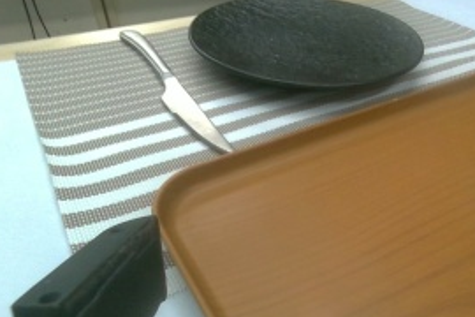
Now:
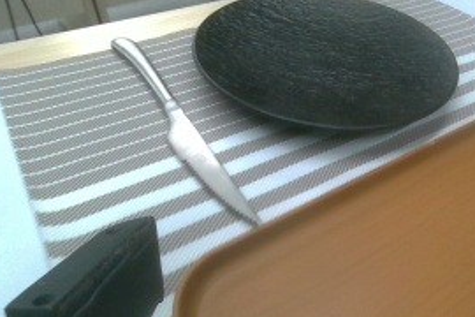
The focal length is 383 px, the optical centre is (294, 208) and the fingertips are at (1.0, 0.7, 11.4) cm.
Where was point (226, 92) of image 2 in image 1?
[214, 59]
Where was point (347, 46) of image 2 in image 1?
[328, 37]
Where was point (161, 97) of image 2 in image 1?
[159, 71]
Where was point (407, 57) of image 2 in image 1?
[380, 43]
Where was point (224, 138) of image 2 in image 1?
[212, 100]
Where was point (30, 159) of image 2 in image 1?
[43, 112]
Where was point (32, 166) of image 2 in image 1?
[44, 117]
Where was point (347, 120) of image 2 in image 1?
[320, 83]
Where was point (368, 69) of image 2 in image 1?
[345, 53]
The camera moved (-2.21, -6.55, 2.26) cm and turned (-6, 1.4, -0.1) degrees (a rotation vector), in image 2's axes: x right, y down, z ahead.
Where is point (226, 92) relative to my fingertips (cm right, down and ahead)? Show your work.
Match in image 1: (214, 59)
Lens distortion: small
Without the rotation = (214, 59) rotated by (6, -1.4, 0.1) degrees = (200, 10)
Shift in y = 10 - 92 = -82 px
Pixels from centre = 10 - 208 = -198 px
Depth = (focal length × move down - pixels from centre × move ahead) / shift = (383 × (-6.55) - (-198) × 2.26) / (-82) = (-2508.65 - (-447.48)) / (-82) = -2061.17 / (-82) = 25.1 cm
Right of the camera = (x - centre x) × depth / focal length = (226 - 294) × 25.1 / 383 = -4.5 cm
Down from the camera = (y - centre y) × depth / focal length = (92 - 208) × 25.1 / 383 = -7.6 cm
Offset = (right, down, depth) - fingertips = (-4.5, -7.6, 25.1) - (1.0, 0.7, 11.4) = (-5.5, -8.3, 13.7) cm
Would the fingertips close on that exact spot? no
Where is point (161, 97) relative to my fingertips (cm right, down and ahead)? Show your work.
Match in image 1: (159, 71)
Lens distortion: small
Without the rotation = (159, 71) rotated by (6, -1.4, 0.1) degrees = (142, 22)
Shift in y = 22 - 97 = -75 px
Pixels from centre = 22 - 208 = -186 px
Depth = (focal length × move down - pixels from centre × move ahead) / shift = (383 × (-6.55) - (-186) × 2.26) / (-75) = (-2508.65 - (-420.36)) / (-75) = -2088.29 / (-75) = 27.8 cm
Right of the camera = (x - centre x) × depth / focal length = (161 - 294) × 27.8 / 383 = -9.7 cm
Down from the camera = (y - centre y) × depth / focal length = (97 - 208) × 27.8 / 383 = -8.1 cm
Offset = (right, down, depth) - fingertips = (-9.7, -8.1, 27.8) - (1.0, 0.7, 11.4) = (-10.7, -8.8, 16.4) cm
Would the fingertips close on that exact spot? no
